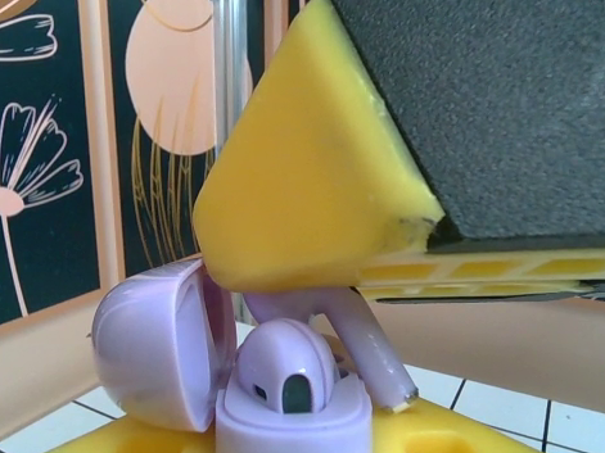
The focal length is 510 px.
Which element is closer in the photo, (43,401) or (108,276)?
(43,401)

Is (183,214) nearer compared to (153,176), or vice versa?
(153,176)

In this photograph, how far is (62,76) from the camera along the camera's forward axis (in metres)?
0.580

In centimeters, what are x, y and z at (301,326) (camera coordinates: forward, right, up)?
(6.9, 0.0, -1.4)

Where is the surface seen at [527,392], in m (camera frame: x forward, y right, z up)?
(0.706, 0.310, -0.228)

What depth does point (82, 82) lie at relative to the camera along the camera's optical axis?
0.605 meters

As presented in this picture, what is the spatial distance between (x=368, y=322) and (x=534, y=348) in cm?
70.1

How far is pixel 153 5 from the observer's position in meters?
0.691

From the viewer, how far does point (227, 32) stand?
80.6cm

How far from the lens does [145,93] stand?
69.6 centimetres

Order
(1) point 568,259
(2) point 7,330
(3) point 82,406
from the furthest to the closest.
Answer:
(3) point 82,406 → (2) point 7,330 → (1) point 568,259

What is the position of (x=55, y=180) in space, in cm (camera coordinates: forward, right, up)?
(58.8, -29.1, 5.4)

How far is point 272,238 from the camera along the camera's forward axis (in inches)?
2.65

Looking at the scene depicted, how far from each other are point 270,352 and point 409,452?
0.025m

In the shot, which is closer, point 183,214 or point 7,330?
point 7,330

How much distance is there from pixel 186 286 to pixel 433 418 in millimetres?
40

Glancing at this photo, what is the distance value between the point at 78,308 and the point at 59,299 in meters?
0.033

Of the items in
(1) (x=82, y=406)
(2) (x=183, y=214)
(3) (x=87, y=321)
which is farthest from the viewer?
(2) (x=183, y=214)

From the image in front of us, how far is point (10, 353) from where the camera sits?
1.836 feet

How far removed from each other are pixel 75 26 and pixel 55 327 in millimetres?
363

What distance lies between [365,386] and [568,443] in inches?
22.71

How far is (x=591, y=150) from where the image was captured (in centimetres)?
5.4

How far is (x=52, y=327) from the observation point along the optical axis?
1.979ft
